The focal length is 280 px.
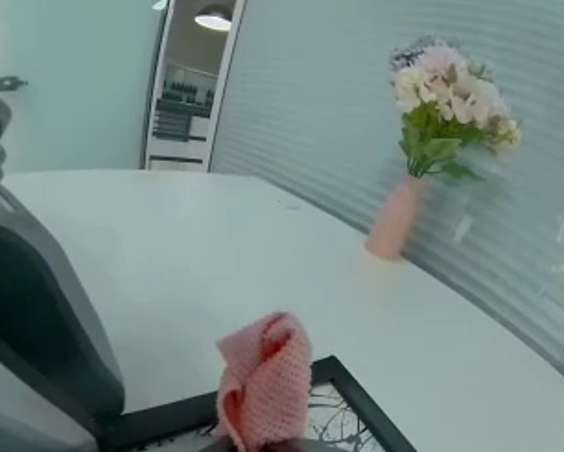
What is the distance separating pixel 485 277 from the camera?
388 millimetres

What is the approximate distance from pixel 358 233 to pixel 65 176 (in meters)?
0.532

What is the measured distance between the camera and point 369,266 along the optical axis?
378 millimetres

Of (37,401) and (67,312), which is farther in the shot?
(67,312)

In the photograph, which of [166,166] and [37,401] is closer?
[37,401]

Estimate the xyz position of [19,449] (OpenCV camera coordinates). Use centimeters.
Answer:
(-7.3, 5.7, 4.0)

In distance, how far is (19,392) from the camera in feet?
0.153

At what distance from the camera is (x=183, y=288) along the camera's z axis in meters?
0.214

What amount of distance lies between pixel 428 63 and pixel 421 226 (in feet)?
0.863

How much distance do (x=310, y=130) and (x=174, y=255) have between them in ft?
1.656

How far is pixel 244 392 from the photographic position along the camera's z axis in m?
0.091

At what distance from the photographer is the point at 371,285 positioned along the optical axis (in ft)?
1.059

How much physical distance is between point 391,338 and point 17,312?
0.266 m

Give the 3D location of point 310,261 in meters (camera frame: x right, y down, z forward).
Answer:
(0.035, 0.041, 0.336)

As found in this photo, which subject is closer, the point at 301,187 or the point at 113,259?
the point at 113,259

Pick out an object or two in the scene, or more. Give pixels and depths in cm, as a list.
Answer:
- bunched pink cloth (268, 379): 9.2 cm

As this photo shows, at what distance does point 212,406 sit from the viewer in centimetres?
11.0

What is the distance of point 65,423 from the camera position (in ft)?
0.175
